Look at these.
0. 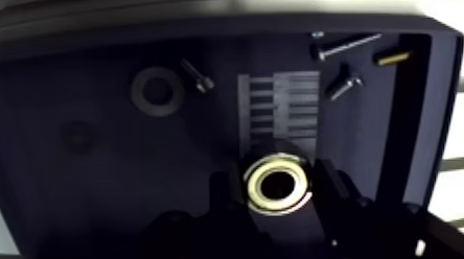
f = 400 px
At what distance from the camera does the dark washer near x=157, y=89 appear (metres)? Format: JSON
{"result_m": 0.169}
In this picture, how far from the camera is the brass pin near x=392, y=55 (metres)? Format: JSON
{"result_m": 0.163}
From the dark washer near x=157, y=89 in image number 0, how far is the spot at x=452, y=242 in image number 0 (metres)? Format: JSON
{"result_m": 0.130}
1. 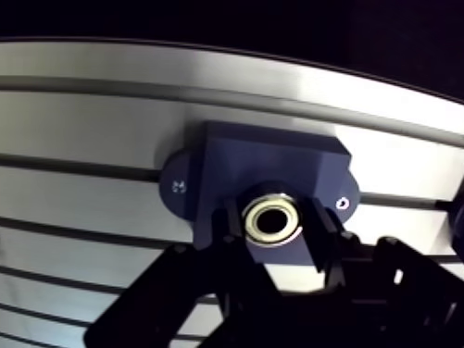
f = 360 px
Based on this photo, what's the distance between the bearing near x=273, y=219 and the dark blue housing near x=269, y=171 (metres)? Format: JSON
{"result_m": 0.026}
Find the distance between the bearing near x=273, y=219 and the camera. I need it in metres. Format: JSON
{"result_m": 0.184}
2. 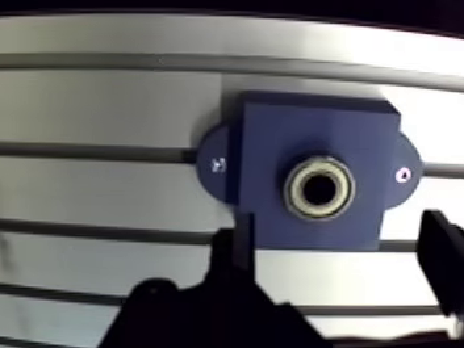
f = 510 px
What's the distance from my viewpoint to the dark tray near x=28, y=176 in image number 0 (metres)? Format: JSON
{"result_m": 0.183}
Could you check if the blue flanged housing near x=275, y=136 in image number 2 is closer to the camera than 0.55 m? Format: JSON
{"result": true}
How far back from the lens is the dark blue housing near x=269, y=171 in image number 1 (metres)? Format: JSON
{"result_m": 0.178}
